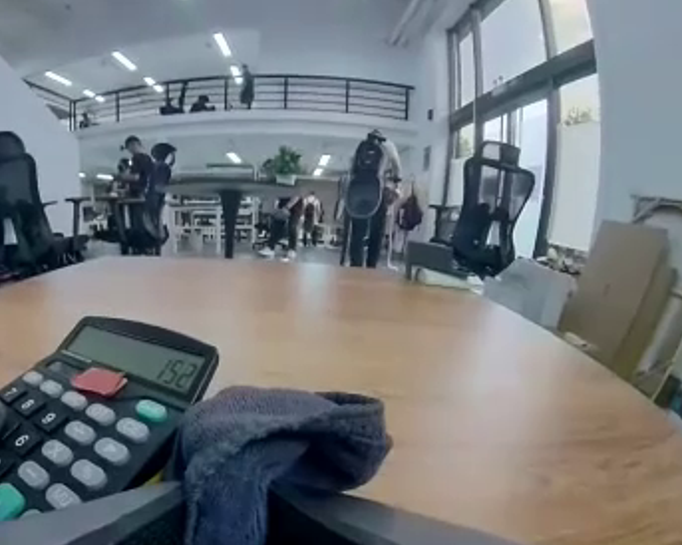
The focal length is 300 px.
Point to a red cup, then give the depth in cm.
I can't spot any red cup.

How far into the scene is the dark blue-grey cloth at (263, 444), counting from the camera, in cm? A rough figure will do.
7 centimeters

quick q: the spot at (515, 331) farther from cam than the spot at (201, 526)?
yes

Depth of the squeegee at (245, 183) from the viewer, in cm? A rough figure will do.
No squeegee in view, so I can't say.

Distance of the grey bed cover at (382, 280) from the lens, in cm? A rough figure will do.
I can't spot any grey bed cover.

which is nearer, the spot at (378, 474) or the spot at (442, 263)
the spot at (378, 474)

